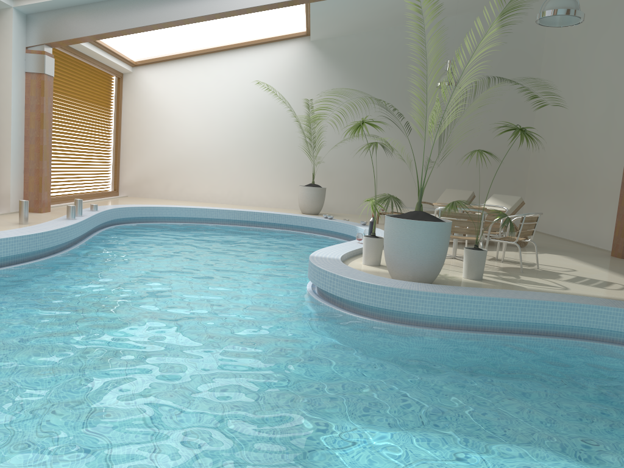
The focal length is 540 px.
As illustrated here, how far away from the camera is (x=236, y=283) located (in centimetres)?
590

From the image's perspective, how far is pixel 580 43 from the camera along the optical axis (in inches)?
447

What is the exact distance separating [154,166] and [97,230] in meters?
4.70

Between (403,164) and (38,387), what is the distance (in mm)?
11529

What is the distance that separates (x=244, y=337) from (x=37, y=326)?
1.51m

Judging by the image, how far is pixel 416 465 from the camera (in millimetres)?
2460

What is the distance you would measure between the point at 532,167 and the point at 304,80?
19.7 feet

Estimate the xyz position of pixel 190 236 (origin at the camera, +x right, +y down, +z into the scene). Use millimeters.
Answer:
(-2075, 47, 9222)

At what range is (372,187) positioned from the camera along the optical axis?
44.7 feet

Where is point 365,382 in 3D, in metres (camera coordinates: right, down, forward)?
(0.34, 0.93, 3.40)

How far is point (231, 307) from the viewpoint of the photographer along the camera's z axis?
4910 millimetres

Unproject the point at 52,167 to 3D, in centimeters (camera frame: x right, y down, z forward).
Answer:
(-504, -130, 1051)

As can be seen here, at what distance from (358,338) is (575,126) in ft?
30.2

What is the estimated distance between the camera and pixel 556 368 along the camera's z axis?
395 cm

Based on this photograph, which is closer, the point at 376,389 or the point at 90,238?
the point at 376,389

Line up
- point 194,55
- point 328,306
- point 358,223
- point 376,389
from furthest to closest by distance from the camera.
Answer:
point 194,55 > point 358,223 > point 328,306 > point 376,389

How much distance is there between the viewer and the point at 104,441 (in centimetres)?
246

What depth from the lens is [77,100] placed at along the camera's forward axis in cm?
1139

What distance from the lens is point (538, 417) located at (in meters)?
3.08

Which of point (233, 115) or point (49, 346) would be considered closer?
point (49, 346)

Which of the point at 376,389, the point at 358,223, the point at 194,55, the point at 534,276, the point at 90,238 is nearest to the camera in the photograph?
the point at 376,389

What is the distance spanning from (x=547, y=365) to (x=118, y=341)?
3.11 meters

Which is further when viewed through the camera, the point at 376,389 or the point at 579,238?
the point at 579,238
